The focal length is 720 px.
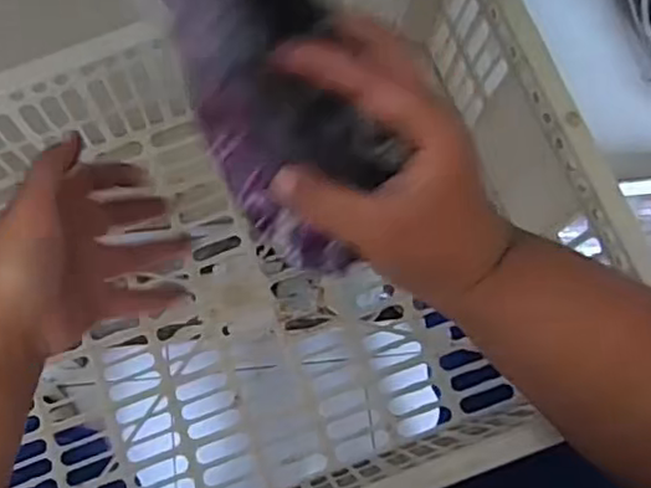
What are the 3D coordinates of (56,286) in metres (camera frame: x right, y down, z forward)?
(-0.145, 0.023, 0.368)

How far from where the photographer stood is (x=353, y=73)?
0.298 metres

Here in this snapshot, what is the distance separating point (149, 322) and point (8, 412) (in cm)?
17.1

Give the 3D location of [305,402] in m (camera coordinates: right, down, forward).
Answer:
(-0.017, 0.112, 0.502)

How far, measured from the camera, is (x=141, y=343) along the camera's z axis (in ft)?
1.663

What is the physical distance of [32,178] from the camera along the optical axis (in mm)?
365

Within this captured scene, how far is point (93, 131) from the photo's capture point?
51.3 cm

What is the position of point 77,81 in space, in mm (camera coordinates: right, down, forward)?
(-156, -101, 432)

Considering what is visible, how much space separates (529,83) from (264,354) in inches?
9.78

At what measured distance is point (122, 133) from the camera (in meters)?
0.522

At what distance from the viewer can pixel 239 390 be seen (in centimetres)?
50.4

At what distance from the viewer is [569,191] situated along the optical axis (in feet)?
1.448

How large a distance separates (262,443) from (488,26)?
0.311m

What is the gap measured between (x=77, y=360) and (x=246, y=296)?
13.1 cm

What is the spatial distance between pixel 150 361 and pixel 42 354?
14.1cm

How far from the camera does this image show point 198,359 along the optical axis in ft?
1.662

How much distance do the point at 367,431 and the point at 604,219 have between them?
0.668 ft

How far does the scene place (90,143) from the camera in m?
0.522
